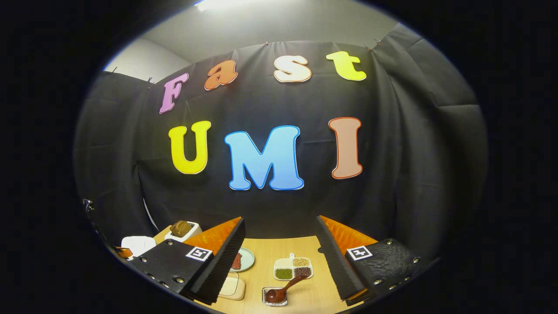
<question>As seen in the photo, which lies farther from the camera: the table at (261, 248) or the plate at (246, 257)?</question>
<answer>table</answer>
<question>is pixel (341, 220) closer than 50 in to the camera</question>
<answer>yes</answer>
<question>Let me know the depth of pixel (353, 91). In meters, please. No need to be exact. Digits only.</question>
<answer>0.53</answer>
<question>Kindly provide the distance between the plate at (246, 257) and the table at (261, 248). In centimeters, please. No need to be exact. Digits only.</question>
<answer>10</answer>
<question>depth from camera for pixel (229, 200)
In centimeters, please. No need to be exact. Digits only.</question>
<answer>61</answer>
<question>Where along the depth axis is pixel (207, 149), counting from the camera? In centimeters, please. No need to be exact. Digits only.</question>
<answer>61</answer>
